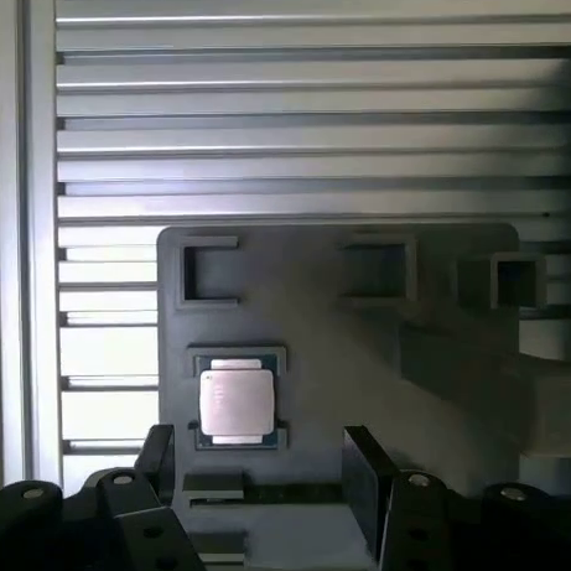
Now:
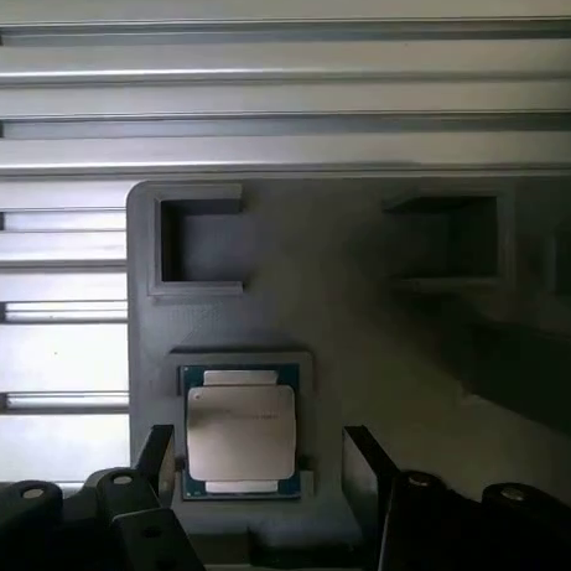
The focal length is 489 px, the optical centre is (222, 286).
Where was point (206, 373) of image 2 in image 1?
[212, 361]
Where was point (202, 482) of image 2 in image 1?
[210, 436]
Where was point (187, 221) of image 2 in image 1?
[200, 255]
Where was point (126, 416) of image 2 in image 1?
[157, 393]
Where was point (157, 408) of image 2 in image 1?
[179, 386]
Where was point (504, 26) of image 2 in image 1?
[423, 117]
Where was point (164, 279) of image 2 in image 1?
[184, 298]
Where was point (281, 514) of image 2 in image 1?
[265, 461]
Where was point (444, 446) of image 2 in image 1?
[379, 413]
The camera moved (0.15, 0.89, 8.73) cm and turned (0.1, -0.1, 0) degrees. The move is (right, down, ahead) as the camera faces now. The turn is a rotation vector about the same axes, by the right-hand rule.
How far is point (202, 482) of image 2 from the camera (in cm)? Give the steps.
Same point in image 1: (210, 436)
Lens distortion: small
With the camera's turn undone = (210, 436) rotated by (-0.1, 0.1, 0) degrees = (211, 437)
Shift in y = 437 - 482 = -45 px
Pixels from centre = 437 - 286 = 151 px
Depth = (focal length · move down - pixels from centre · move ahead) / shift = (489 · 0.89 - 151 · 8.73) / (-45) = (435.21 - 1318.23) / (-45) = -883.02 / (-45) = 19.6 cm
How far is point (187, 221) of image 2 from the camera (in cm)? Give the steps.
Same point in image 1: (200, 255)
Lens distortion: small
With the camera's turn undone = (200, 255) rotated by (-0.1, 0.1, 0) degrees = (201, 256)
Shift in y = 256 - 221 = 35 px
Pixels from centre = 256 - 286 = -30 px
Depth = (focal length · move down - pixels from centre · move ahead) / shift = (489 · 0.89 - (-30) · 8.73) / 35 = (435.21 - (-261.9)) / 35 = 697.11 / 35 = 19.9 cm
